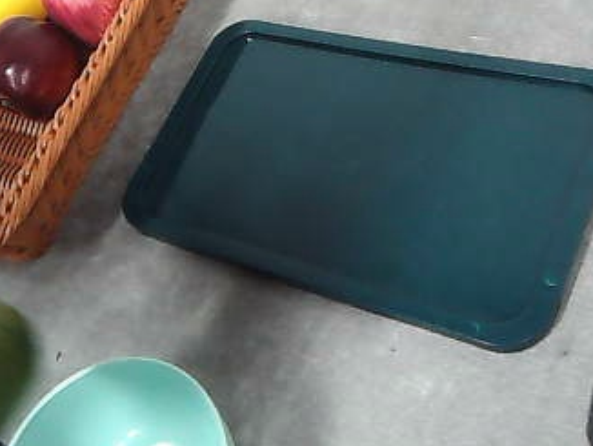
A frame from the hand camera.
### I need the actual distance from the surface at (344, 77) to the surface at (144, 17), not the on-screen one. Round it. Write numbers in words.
Fourteen centimetres.

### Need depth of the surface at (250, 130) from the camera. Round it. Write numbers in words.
Fifty centimetres.

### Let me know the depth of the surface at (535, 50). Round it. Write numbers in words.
Forty-seven centimetres.

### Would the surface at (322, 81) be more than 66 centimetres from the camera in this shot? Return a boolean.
False

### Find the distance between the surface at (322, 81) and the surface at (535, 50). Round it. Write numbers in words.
Thirteen centimetres.

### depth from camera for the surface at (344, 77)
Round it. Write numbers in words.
Fifty centimetres.

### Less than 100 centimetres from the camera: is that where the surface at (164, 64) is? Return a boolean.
True

